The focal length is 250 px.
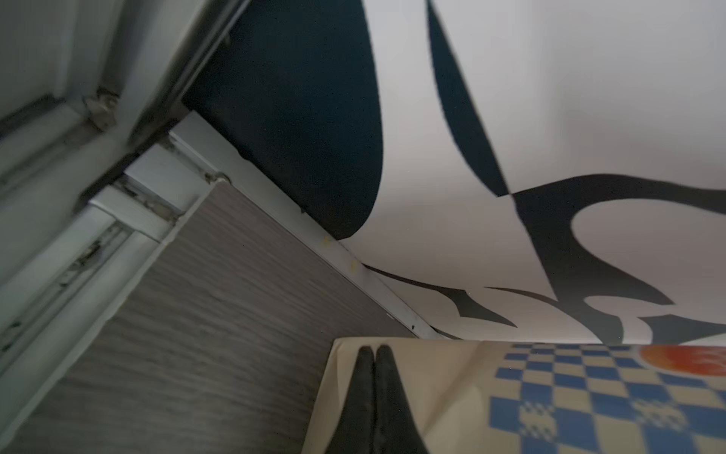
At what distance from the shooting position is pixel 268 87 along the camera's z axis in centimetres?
13.2

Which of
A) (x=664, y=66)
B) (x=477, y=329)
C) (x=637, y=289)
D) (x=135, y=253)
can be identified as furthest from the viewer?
(x=477, y=329)

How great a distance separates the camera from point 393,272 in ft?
0.800

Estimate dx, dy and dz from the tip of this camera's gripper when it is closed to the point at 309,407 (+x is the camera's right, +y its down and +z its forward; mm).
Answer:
(-36, 55, 57)

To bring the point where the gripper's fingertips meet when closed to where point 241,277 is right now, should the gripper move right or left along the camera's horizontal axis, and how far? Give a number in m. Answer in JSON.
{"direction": "left", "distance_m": 0.069}

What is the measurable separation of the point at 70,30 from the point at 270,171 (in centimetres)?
9.8

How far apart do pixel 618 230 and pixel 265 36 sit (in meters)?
0.214

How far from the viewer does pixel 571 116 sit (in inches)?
4.28

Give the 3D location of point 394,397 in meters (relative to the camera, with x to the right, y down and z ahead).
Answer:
(0.007, 0.045, 0.069)

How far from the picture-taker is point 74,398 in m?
0.085

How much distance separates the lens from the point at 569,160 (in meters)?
0.124

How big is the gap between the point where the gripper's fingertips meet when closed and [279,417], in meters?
0.082

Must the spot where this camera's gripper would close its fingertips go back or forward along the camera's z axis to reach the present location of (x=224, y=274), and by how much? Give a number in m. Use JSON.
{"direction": "forward", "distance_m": 0.035}

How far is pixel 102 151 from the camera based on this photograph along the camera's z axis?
0.118 m

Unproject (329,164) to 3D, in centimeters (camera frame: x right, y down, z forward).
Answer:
(-2.6, -3.3, 16.0)

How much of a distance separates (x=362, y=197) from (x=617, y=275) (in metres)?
0.187

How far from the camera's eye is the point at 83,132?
11.5cm

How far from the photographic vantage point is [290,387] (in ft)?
0.477

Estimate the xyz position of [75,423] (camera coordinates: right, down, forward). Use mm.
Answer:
(-98, 64, 84)

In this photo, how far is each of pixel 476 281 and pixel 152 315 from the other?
0.726 feet

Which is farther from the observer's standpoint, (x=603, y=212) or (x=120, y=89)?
(x=603, y=212)

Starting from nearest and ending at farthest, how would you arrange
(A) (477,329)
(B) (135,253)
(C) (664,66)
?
(C) (664,66) < (B) (135,253) < (A) (477,329)

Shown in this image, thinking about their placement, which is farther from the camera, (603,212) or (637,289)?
(637,289)

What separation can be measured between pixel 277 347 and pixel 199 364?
3.9cm

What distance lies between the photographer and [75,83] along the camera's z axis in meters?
0.110

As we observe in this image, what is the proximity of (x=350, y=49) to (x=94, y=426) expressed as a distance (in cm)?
16.3

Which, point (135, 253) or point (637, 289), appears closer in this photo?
point (135, 253)
